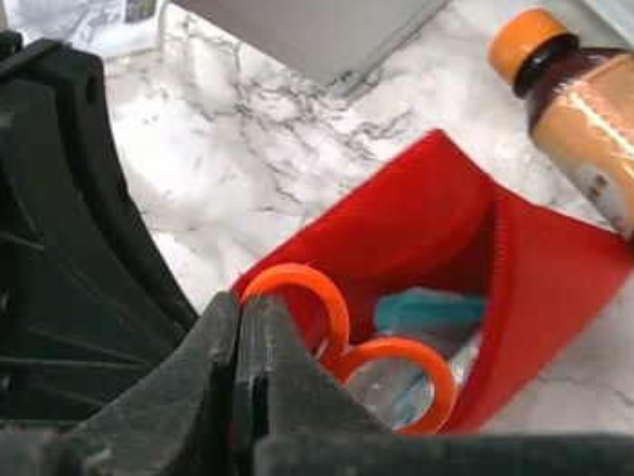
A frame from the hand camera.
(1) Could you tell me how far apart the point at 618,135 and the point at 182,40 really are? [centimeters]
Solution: 26.7 centimeters
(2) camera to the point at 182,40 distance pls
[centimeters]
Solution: 41.5 centimeters
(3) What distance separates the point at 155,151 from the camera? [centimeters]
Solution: 41.4 centimeters
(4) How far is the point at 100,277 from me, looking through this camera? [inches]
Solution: 7.3 inches
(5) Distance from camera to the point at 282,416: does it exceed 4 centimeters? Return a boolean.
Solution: true
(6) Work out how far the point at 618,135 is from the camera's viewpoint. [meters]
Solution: 0.230 meters
